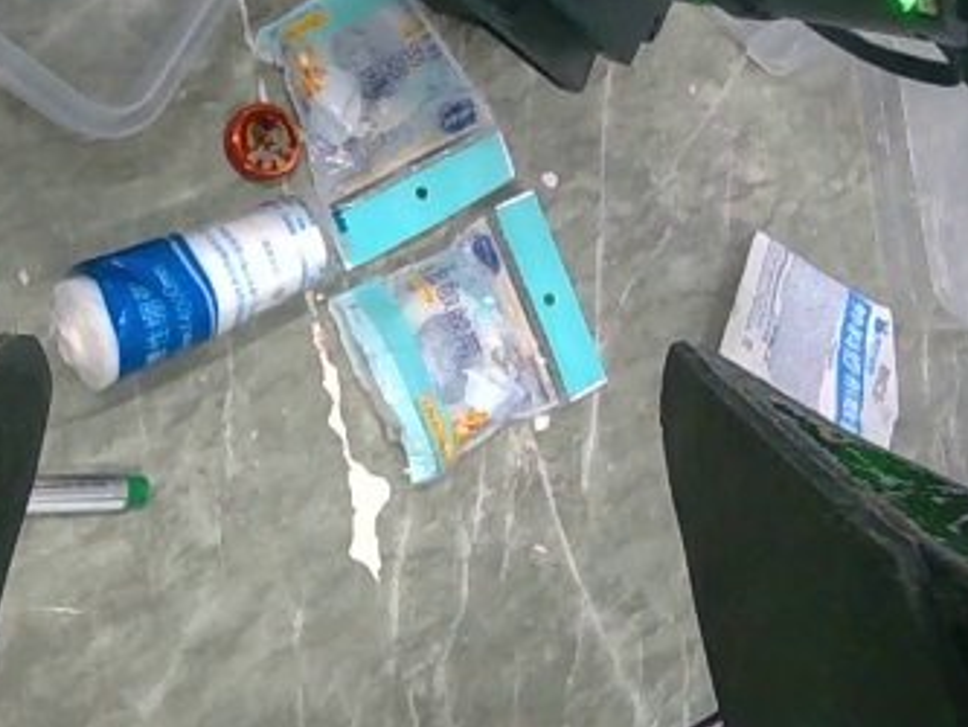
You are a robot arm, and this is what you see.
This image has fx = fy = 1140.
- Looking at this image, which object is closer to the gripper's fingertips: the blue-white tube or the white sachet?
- the blue-white tube
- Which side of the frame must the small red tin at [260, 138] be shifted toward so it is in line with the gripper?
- right
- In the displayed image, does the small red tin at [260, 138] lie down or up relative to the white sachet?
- up
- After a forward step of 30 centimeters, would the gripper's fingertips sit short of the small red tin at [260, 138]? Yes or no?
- no
